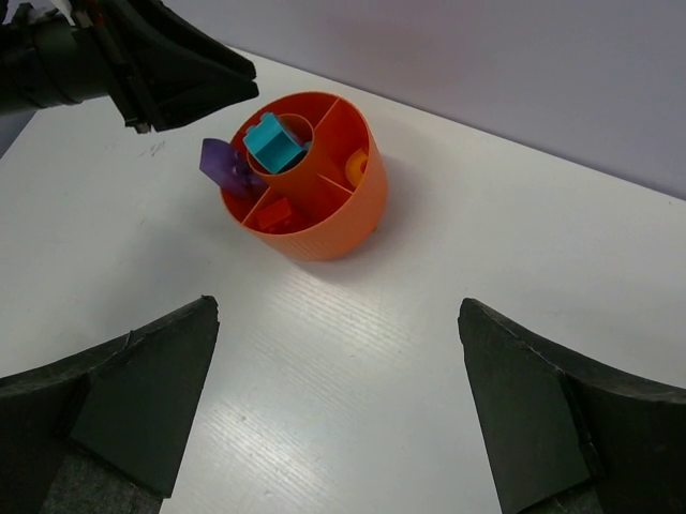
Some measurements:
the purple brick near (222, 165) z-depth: 36.7 centimetres.
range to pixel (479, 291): 39.6 centimetres.
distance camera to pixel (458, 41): 35.5 centimetres.
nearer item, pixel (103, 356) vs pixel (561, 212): Pixel (103, 356).
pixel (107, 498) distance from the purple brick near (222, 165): 31.6 centimetres.
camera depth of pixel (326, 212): 39.5 centimetres.
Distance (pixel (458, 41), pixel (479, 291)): 22.2 centimetres.
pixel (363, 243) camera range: 43.8 centimetres.
